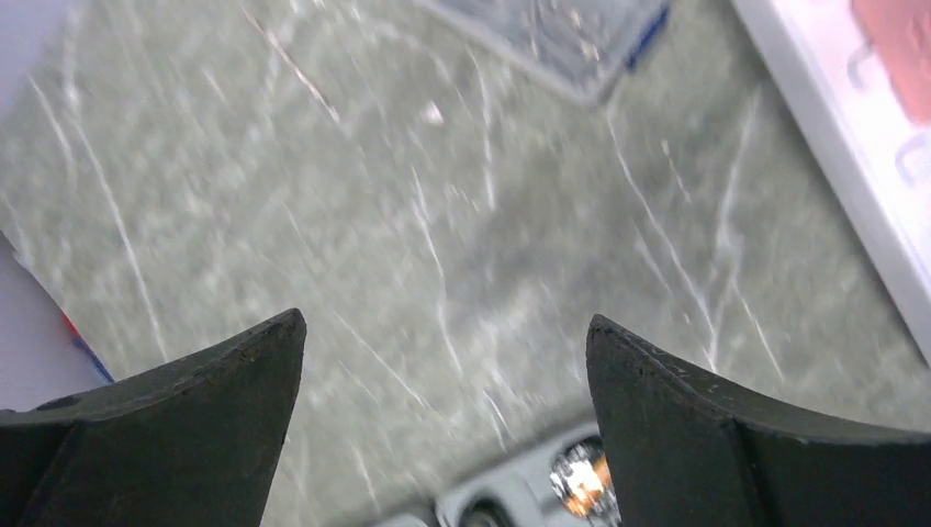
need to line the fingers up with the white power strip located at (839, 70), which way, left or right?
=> Right
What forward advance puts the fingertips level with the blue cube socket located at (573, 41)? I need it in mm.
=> Approx. 188 mm
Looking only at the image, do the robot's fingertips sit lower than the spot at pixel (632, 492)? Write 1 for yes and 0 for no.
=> 0
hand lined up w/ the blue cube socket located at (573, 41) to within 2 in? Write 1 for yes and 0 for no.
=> 0
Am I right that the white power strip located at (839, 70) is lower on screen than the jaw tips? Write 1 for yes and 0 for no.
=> 0
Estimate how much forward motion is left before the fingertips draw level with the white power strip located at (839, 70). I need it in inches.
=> Approx. 4.0 in
